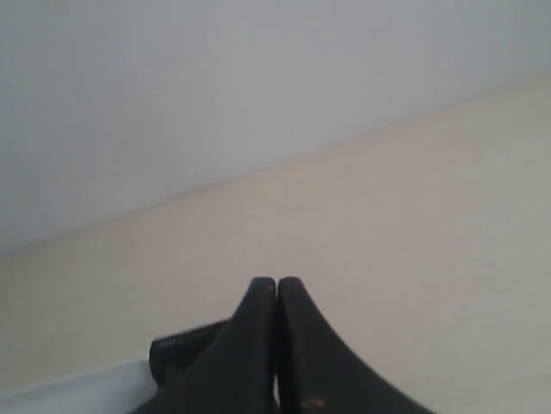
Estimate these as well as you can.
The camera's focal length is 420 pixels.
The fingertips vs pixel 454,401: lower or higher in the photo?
higher
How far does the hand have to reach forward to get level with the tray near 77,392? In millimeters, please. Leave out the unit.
216
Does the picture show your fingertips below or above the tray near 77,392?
above
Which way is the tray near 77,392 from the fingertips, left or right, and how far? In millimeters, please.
left by 186
